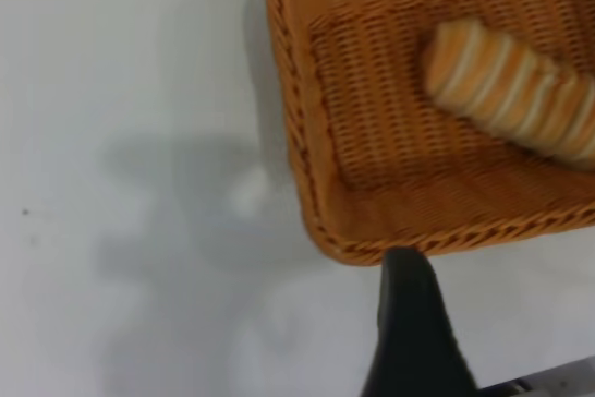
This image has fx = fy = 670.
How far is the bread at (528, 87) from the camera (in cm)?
45.2
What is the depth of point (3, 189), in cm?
47.2
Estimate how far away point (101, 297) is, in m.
0.476
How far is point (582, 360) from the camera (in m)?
0.508
